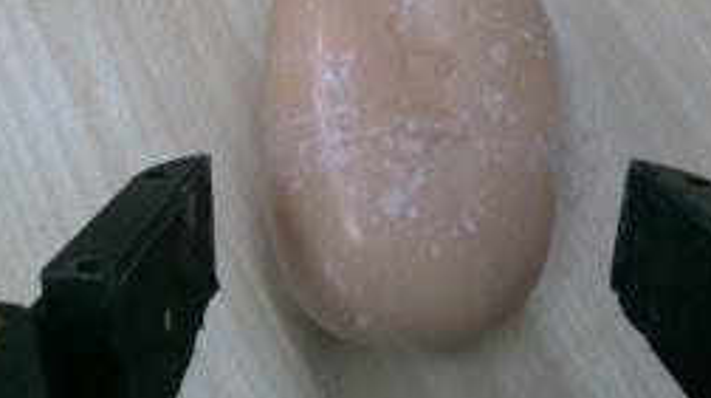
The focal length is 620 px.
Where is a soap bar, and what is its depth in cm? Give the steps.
Location: (407, 105)
Edges: (260, 121), (554, 121)
Size in the image = 554 - 260 = 294 px
True size ≈ 5.6 cm
Depth = focal length * true size / size in the image = 620 * 5.6 / 294 = 11.8 cm
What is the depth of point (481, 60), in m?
0.12
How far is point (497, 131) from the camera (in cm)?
11.3
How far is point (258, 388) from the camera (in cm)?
13.0
